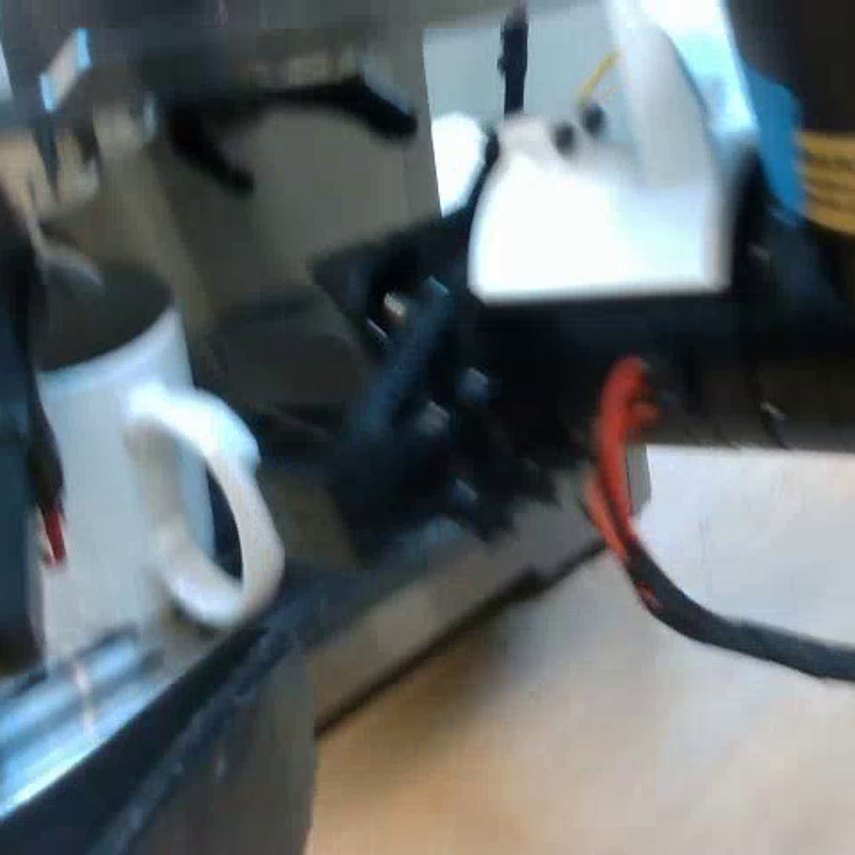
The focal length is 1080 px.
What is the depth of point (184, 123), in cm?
33.1
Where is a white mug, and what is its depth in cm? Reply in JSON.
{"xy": [139, 437], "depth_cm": 30.9}
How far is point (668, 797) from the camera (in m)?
0.381
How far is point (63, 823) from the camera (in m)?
0.079
